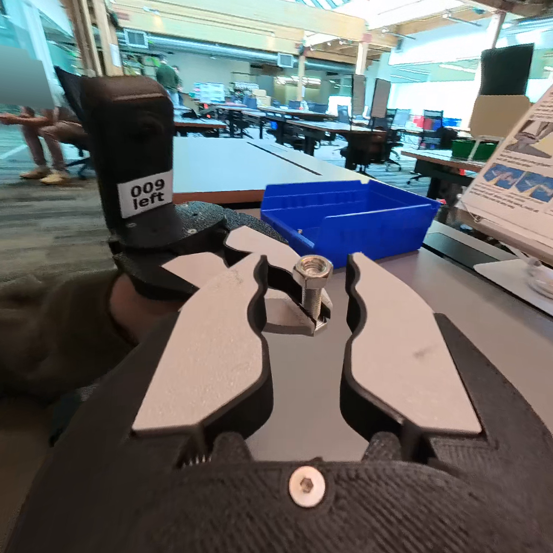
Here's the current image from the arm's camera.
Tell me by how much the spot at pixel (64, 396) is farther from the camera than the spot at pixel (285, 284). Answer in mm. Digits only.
121
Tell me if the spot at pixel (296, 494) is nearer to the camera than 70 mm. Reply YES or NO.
YES
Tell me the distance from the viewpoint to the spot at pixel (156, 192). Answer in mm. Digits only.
220
